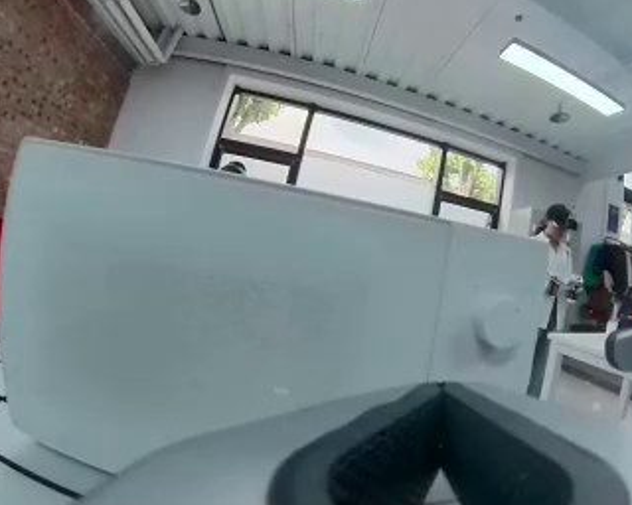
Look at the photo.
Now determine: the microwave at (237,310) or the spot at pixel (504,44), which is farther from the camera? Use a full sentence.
Of the two, the microwave at (237,310) and the spot at pixel (504,44), the farther is the spot at pixel (504,44).

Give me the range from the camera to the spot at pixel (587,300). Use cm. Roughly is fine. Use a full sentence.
From the lens, the spot at pixel (587,300) is about 298 cm away.

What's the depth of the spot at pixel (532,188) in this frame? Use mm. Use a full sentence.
From the viewpoint of this photo, the spot at pixel (532,188) is 3139 mm away.

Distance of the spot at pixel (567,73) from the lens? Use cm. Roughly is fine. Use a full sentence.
From the viewpoint of this photo, the spot at pixel (567,73) is 135 cm away.

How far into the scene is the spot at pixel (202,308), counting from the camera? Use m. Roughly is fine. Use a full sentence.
The spot at pixel (202,308) is at a depth of 0.25 m.

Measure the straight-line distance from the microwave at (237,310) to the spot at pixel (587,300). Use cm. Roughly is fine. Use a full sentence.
distance from the microwave at (237,310) to the spot at pixel (587,300) is roughly 470 cm

